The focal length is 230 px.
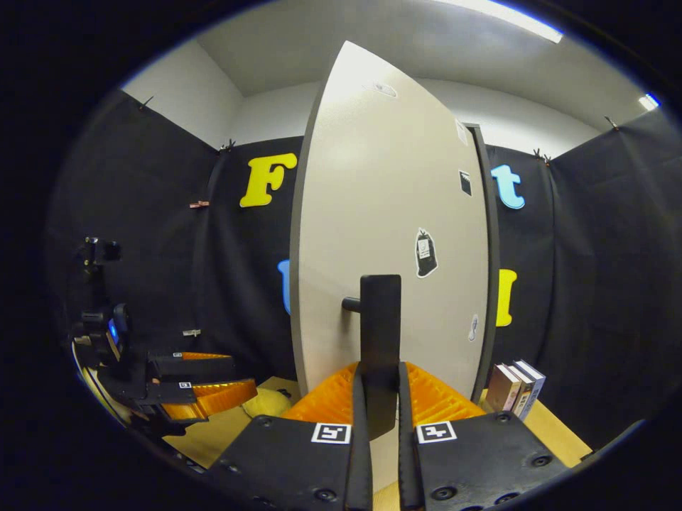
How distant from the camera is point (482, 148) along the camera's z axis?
1.207 feet

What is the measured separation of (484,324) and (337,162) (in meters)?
0.392

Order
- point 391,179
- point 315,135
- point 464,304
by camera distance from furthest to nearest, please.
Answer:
point 464,304 → point 391,179 → point 315,135

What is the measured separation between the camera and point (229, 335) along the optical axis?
103.9cm

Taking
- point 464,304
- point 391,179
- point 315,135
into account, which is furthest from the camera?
point 464,304

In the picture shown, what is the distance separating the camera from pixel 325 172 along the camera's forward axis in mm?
152

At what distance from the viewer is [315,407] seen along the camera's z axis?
0.279ft

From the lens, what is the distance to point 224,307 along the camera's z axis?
105.0cm

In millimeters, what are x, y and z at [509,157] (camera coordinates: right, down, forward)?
(897, -636, 896)

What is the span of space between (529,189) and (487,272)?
0.987 metres

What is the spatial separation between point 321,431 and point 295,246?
11.3 centimetres

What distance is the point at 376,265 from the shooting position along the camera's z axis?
0.175 meters

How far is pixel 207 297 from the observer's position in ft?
3.478

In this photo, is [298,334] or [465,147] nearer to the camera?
[298,334]

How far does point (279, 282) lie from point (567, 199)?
1544 mm

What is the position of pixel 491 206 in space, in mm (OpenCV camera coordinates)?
(280, -110, 353)

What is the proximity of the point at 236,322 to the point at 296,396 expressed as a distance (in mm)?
512

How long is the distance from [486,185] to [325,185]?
1.217ft

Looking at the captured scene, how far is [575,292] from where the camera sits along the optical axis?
64.0 centimetres

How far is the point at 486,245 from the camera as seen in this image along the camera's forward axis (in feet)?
1.150

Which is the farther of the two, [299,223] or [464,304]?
[464,304]

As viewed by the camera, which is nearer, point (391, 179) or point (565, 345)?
point (391, 179)

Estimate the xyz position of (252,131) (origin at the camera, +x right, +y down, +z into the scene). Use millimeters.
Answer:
(-612, -898, 1202)
